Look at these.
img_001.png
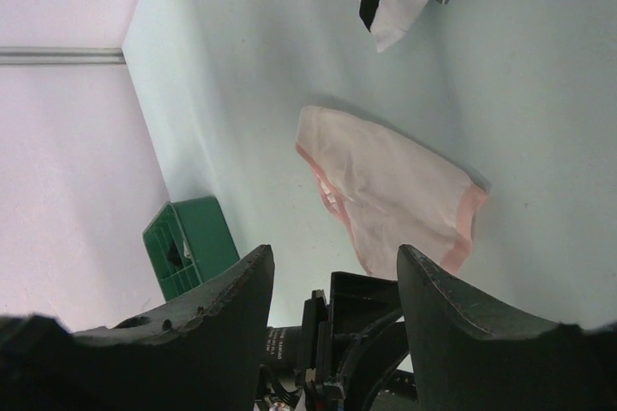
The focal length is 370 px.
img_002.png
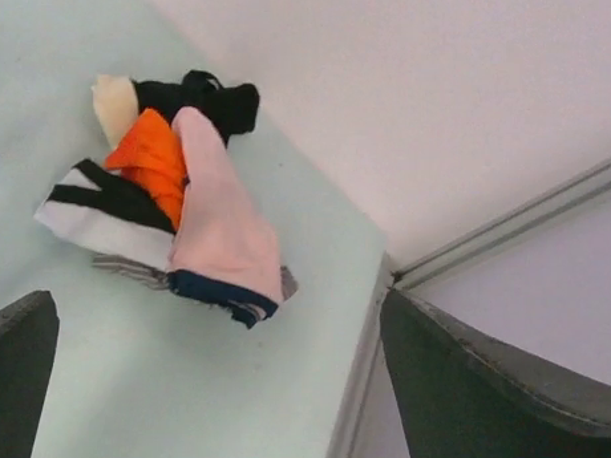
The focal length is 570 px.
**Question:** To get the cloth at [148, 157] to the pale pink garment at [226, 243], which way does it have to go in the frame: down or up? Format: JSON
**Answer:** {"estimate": "down"}

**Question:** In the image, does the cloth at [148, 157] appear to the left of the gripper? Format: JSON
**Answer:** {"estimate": true}

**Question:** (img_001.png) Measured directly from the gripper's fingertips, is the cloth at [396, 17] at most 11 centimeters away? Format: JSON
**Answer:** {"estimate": false}

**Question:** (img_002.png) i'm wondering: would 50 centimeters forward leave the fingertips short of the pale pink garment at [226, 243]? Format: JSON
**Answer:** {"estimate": false}

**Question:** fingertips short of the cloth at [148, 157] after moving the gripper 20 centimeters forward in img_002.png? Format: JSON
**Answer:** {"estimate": true}

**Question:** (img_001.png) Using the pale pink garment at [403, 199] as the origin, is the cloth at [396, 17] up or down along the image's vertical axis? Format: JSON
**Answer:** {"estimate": "up"}

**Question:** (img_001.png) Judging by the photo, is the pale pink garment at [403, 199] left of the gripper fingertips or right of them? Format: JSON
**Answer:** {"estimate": "right"}

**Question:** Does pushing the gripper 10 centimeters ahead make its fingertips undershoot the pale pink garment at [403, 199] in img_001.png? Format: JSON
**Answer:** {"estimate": true}

